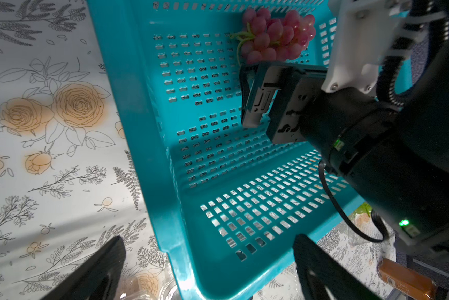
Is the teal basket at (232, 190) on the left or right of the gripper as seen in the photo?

right

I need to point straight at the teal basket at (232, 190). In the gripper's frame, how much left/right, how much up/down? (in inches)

right by 1.2; down by 2.2

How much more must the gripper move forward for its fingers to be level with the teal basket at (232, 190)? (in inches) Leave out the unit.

4.0

